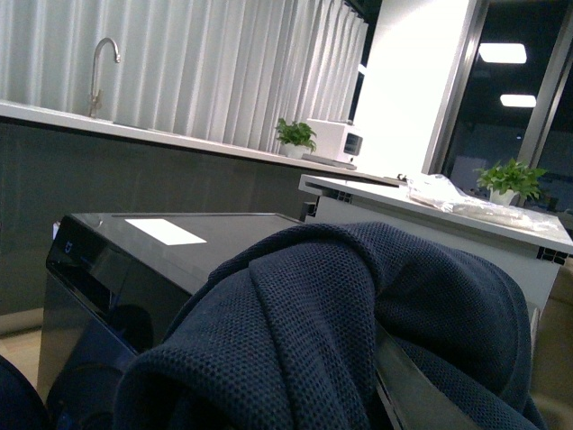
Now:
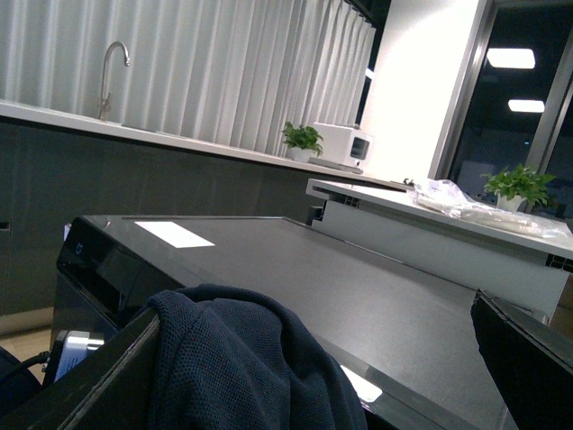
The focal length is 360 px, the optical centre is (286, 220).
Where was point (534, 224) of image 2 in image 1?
[526, 218]
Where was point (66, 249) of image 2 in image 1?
[55, 248]
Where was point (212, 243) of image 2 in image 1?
[204, 240]
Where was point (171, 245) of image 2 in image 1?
[163, 243]
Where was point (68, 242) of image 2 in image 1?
[57, 241]
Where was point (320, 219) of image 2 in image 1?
[313, 215]
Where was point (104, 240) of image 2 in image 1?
[96, 239]
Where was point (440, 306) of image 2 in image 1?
hidden
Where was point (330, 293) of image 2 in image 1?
hidden
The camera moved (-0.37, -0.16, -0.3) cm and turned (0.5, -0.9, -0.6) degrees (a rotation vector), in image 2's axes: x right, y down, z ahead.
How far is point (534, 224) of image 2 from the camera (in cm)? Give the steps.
In image 1: (526, 218)
Lens distortion: small
Without the rotation = (526, 218) rotated by (-0.5, 0.9, 0.6) degrees = (534, 224)
Disparity in x = 534 - 534 = 0 px, too small to triangulate
Estimated depth ≈ 73.9 cm
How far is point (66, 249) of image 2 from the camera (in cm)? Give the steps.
In image 1: (55, 248)
Lens distortion: small
Without the rotation = (55, 248) rotated by (-0.5, 0.9, 0.6) degrees = (62, 249)
Disparity in x = 62 - 66 = -4 px, too small to triangulate
Estimated depth ≈ 56.7 cm
